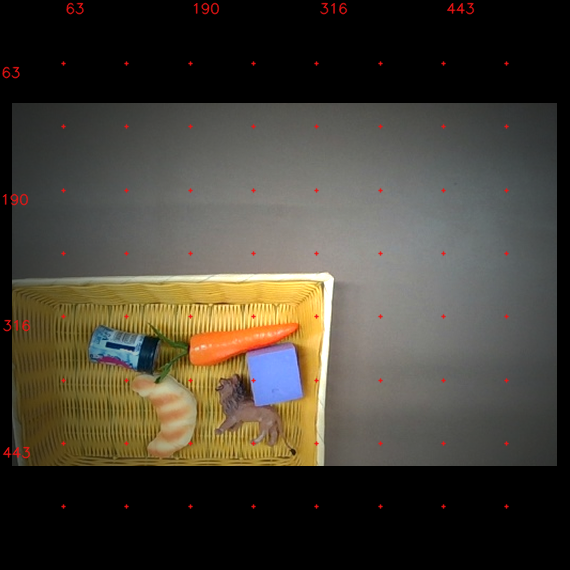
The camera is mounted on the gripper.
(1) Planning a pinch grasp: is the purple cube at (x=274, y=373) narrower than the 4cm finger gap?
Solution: No
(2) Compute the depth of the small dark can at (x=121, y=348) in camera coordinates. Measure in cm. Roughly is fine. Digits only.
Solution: 50
